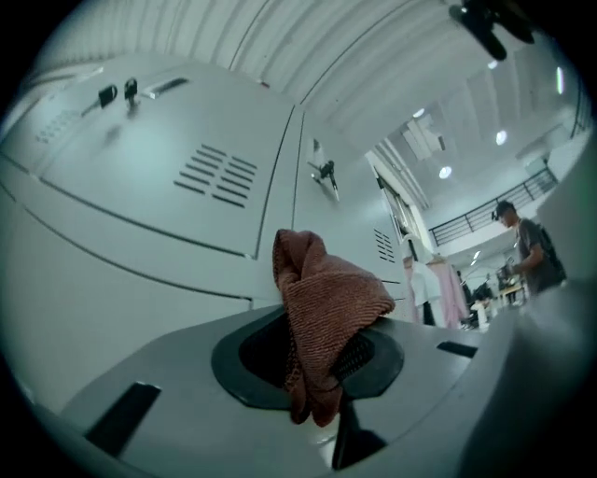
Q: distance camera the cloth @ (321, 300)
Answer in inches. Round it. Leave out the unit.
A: 3
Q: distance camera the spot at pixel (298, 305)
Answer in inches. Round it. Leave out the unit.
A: 3
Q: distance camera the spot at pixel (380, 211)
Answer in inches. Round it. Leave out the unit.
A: 12
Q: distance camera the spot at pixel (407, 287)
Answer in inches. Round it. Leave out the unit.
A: 10
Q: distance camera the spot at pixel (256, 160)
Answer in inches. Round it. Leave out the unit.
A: 6
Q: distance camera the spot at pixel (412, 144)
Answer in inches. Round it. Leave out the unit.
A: 119
